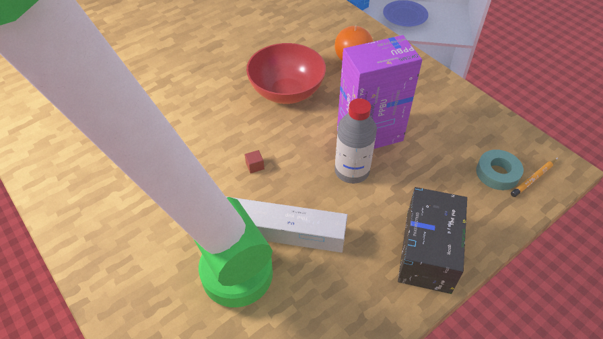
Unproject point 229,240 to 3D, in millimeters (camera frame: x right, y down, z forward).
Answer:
(-80, 79, 557)

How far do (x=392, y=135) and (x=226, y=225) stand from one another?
37.5 centimetres

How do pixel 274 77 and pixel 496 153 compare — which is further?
pixel 274 77

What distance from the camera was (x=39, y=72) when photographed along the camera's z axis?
1.013 feet

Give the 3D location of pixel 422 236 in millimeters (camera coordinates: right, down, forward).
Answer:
(155, 86, 646)

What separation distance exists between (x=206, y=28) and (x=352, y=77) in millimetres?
443

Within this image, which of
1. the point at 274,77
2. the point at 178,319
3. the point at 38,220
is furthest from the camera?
the point at 274,77

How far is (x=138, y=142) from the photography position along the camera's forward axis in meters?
0.39

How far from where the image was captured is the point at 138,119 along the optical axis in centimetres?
37.5

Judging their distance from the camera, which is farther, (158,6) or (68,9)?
(158,6)

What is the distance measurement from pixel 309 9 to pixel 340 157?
1.504ft

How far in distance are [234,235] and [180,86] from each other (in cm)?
45.2

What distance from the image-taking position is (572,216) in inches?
67.66

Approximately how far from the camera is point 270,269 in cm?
65.3

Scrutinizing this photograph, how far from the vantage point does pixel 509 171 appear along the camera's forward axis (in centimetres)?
78.7

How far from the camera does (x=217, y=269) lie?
0.57 m

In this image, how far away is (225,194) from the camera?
2.519 feet

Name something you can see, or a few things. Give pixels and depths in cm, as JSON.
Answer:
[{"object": "box", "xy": [434, 241], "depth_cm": 64.2}, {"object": "bottle", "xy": [355, 142], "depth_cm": 70.8}]
